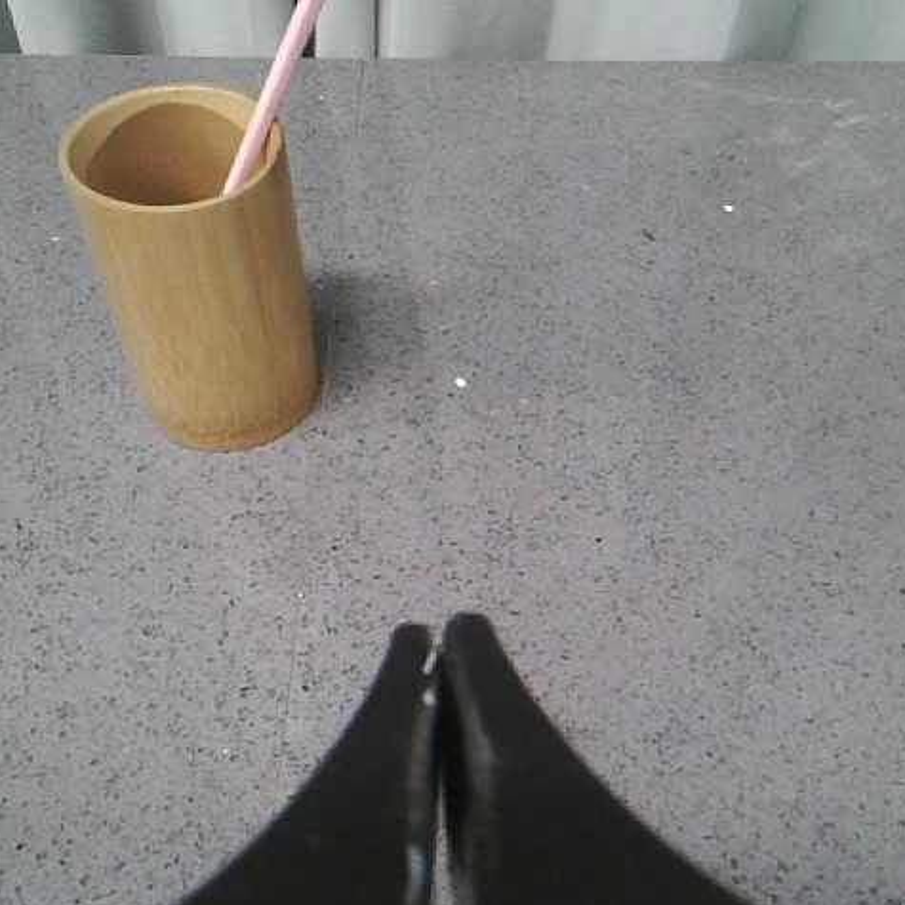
Prompt: Is the pointing axis of your fingers within 38 mm of the pale pink chopstick?
Response: no

Prompt: Where does the bamboo cup sit relative to the end effector, in its frame, along all three axes, in mm? Just the number. Positive means left and down and forward.
Response: 87, -12, 227

Prompt: Robot self-check: advance 200 mm in gripper direction; still short of the pale pink chopstick?
Response: yes

